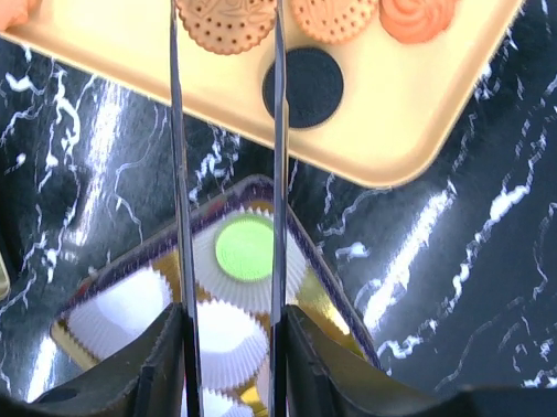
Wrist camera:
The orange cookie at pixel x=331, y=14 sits 181 mm from the gripper's fingertips.
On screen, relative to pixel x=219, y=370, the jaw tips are higher.
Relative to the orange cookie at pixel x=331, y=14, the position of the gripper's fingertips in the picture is lower.
